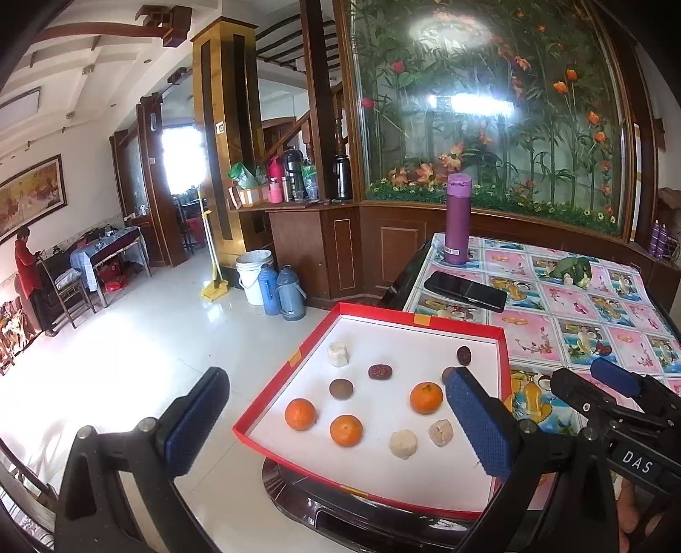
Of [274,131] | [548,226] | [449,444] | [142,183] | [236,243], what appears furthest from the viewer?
[274,131]

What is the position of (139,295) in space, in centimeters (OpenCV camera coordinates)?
(-231.3, 2.5, 244.5)

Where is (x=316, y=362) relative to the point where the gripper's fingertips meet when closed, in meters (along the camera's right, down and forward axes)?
(-0.027, 0.058, 0.213)

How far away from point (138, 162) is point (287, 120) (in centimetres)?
312.6

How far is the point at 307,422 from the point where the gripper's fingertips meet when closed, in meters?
0.15

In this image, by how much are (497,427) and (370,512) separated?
7.40 inches

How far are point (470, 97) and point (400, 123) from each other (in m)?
0.46

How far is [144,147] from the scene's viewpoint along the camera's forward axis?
7.686 feet

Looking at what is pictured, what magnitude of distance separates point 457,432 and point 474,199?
1441 mm

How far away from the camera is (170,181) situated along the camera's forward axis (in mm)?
3117

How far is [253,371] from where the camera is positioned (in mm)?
1389

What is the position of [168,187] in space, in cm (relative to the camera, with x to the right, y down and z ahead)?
(-229.2, -144.3, 281.5)

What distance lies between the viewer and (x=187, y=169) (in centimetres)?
336.5

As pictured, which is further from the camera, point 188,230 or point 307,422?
point 188,230

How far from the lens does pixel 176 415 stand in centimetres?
6.5

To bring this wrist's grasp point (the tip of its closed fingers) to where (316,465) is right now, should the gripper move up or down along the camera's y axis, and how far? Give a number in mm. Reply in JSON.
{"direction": "down", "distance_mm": 130}

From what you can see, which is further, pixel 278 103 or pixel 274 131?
pixel 274 131

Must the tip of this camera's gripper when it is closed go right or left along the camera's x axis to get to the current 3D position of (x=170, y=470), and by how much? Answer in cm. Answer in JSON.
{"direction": "left", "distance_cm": 4.8}

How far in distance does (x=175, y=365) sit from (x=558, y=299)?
1.91 m

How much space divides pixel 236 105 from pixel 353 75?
102.9 cm

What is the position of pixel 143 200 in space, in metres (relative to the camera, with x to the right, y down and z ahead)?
(-2.944, -1.419, 2.996)

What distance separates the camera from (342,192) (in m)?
1.67

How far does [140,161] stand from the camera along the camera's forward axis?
2.71 m

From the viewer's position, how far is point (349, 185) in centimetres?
160.2

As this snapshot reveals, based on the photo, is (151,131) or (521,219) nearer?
(521,219)

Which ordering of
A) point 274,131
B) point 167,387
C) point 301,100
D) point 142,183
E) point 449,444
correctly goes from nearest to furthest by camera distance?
point 449,444
point 167,387
point 142,183
point 301,100
point 274,131

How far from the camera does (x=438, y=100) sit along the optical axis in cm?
109.4
